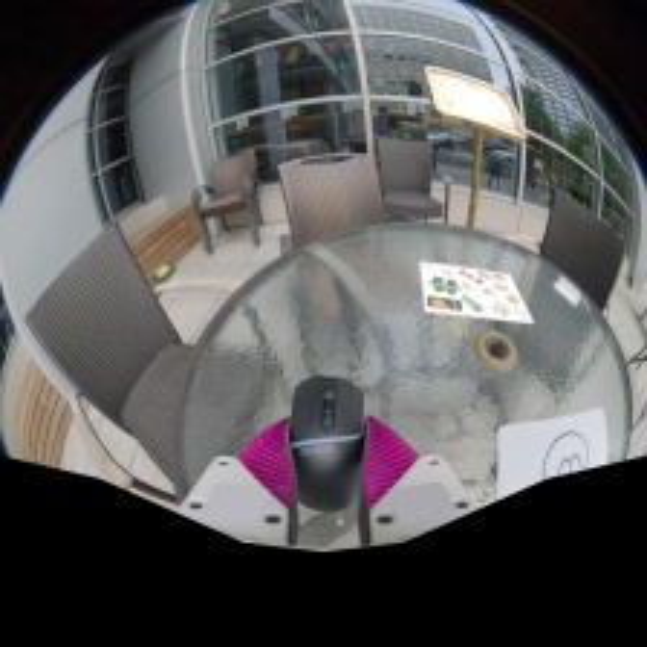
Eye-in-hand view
Q1. The mouse at pixel (327,443) and the spot at pixel (293,310): which one is nearer to the camera?
A1. mouse at pixel (327,443)

Q2. depth from camera for the spot at pixel (504,478)
I need it in cm. Just the number.
A2. 17.6

Q3. Using depth, how far is the spot at pixel (504,478) from the mouse at pixel (327,443) (cm)? Just the number.
A3. 22.7

Q4. From the camera, how far is the spot at pixel (140,197) (cm)? Just the number.
A4. 255.8

Q5. Answer this for the image: the spot at pixel (296,322) closer to the camera than the spot at pixel (293,168)? Write 1 for yes and 0 for no.
A5. 1

Q6. Give me the depth of the spot at pixel (226,486). I need it in cm. Just the number.
A6. 7.7

Q7. How far away from the viewer does the spot at pixel (249,140) sit (cm)? Just the number.
A7. 233.4

